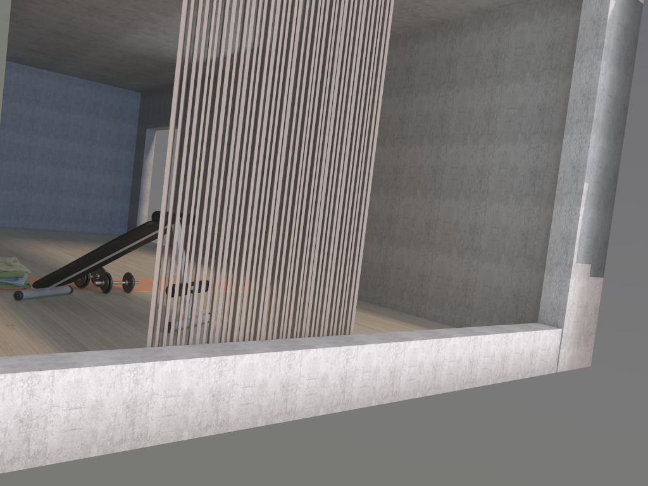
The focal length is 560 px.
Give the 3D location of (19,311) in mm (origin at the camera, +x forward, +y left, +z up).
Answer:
(3604, 1957, -441)

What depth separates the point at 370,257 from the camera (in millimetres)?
5826

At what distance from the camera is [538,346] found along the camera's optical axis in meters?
3.72

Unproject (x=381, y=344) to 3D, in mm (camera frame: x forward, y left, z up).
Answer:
(2736, -282, -495)

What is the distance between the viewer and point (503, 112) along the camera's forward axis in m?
4.73

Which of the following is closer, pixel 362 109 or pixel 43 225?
pixel 362 109

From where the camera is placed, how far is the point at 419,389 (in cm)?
297

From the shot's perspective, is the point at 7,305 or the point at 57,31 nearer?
the point at 7,305

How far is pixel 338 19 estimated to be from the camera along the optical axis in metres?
2.61

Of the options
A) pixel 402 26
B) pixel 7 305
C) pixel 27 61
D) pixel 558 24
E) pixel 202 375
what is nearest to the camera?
pixel 202 375

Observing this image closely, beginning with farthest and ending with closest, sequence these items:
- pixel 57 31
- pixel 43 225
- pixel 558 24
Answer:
pixel 43 225 > pixel 57 31 > pixel 558 24

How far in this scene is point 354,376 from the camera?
104 inches

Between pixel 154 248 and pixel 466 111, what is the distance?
572 cm

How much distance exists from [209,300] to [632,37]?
12.0 feet

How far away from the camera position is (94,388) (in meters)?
1.86

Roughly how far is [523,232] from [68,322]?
3407 mm

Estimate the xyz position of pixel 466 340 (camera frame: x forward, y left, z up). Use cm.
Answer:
(318, -81, -55)

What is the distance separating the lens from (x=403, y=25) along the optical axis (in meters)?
5.45

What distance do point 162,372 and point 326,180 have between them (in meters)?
1.16

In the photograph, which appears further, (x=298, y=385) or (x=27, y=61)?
(x=27, y=61)

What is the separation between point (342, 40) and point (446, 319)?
3092mm

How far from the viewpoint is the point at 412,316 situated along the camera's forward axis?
527 centimetres

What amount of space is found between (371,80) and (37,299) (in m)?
2.88
